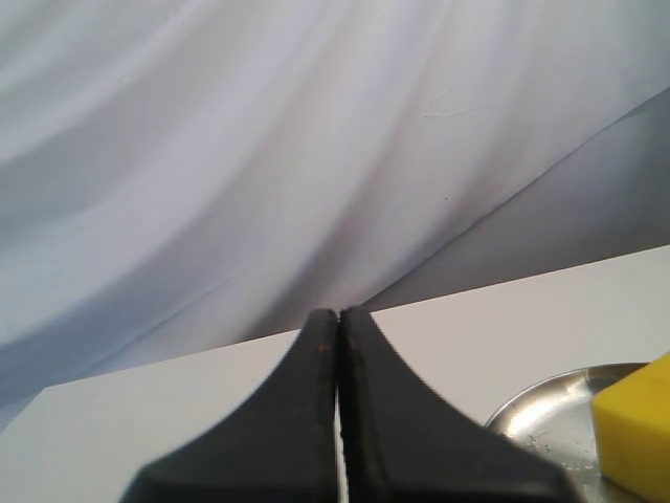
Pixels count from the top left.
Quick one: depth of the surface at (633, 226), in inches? 28.9 in
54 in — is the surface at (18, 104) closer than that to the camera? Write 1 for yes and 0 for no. 1
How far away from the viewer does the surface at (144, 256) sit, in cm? 68.4 cm
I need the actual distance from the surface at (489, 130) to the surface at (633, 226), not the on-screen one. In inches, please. 10.3 in
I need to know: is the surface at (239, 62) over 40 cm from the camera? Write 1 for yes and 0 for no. 1
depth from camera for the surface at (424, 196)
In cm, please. 70.6 cm
